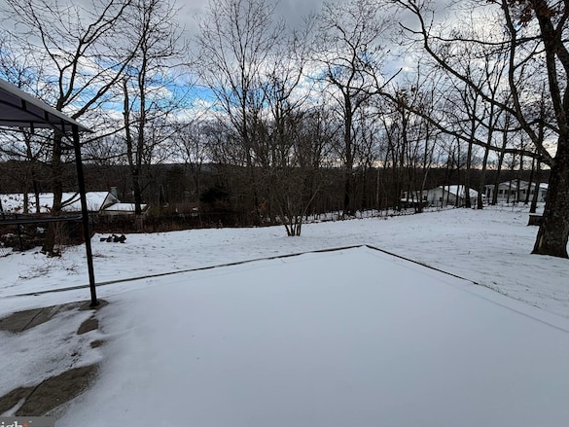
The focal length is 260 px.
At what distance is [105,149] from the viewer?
24.8 feet

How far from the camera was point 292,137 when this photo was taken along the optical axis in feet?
26.0

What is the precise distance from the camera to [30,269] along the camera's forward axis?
18.0 ft

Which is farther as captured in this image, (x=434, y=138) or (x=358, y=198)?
(x=358, y=198)

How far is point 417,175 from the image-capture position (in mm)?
27766

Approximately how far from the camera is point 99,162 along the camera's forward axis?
7.07 meters

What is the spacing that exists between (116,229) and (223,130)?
25.1 feet

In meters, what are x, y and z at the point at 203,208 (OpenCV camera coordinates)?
(-7.26, -0.48, 23.31)

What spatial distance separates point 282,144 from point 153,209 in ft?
60.0

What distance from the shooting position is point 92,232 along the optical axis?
9534 mm

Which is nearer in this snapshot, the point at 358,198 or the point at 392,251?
the point at 392,251

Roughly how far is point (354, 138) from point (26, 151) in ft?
59.5

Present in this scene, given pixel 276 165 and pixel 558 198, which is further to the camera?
pixel 276 165

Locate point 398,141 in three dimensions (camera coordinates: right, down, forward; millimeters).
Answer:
(9580, -6068, 21074)

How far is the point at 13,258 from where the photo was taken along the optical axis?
6.50 meters

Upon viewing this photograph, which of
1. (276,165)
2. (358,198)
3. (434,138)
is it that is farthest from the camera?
(358,198)

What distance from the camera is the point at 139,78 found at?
751 cm

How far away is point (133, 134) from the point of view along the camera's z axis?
27.9 ft

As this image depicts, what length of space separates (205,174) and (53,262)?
28.7 m

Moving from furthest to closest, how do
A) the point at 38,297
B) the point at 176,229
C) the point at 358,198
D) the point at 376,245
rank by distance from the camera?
the point at 358,198
the point at 176,229
the point at 376,245
the point at 38,297

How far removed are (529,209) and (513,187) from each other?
40261 millimetres

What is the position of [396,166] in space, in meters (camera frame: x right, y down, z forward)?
(11.08, -4.65, 24.85)

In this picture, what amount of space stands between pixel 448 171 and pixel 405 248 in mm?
34812
